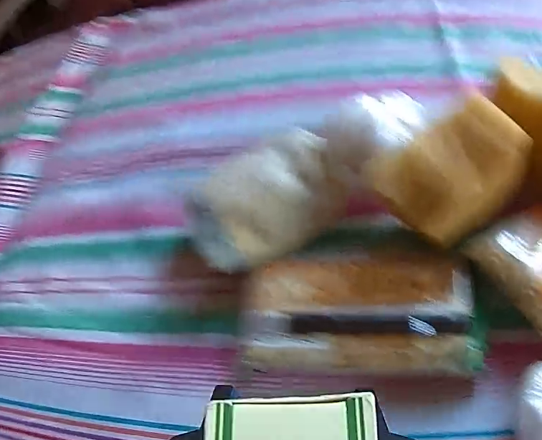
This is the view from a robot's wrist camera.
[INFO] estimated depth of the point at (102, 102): 13in.
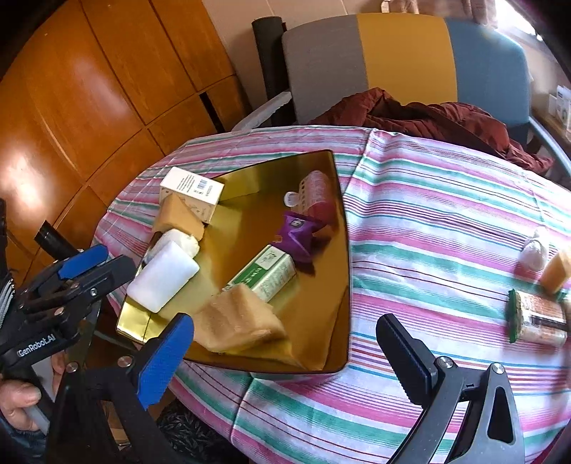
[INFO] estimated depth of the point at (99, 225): 25in.
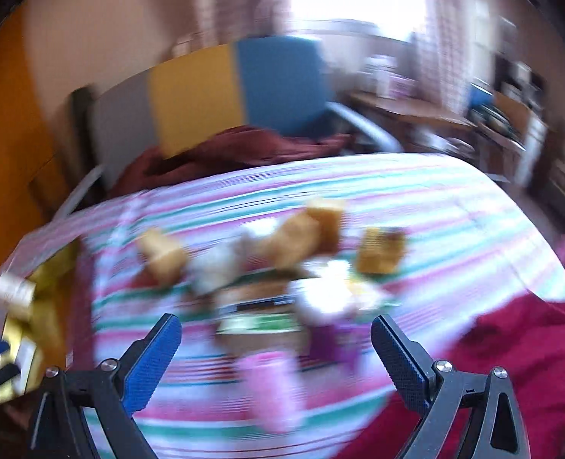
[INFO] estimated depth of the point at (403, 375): 3in.
